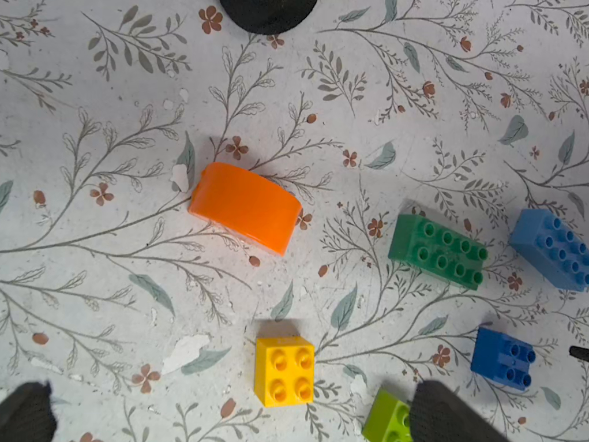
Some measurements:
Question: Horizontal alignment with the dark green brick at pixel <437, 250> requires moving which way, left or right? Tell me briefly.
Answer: Easy: right.

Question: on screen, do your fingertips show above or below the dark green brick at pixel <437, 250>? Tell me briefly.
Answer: The fingertips appear below the dark green brick at pixel <437, 250> in the photo.

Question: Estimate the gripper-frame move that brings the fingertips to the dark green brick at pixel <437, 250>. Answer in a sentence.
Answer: The gripper should go 5.3 inches to the right, 2.7 inches down and 6.1 inches forward.

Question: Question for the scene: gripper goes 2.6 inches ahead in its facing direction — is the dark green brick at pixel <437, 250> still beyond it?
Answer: Yep.

